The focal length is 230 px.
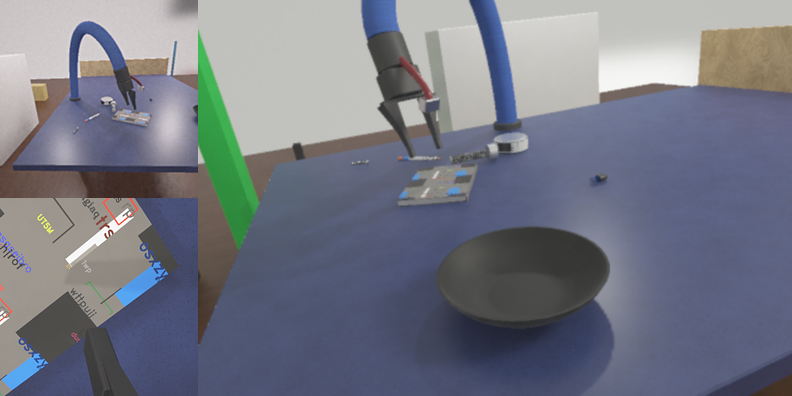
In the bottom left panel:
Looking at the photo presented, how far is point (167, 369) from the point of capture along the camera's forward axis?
203 mm

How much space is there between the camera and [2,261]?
135 millimetres

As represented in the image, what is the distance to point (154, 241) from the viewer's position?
0.158 meters

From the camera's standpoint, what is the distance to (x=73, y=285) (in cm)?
15.2

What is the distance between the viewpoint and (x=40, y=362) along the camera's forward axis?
16.0 cm

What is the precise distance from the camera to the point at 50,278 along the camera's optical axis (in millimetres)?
146

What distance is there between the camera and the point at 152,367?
200mm

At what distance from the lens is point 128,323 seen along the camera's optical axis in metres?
0.184

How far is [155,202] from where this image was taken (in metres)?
0.165

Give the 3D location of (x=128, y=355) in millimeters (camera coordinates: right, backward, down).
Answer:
(21, -191, 46)
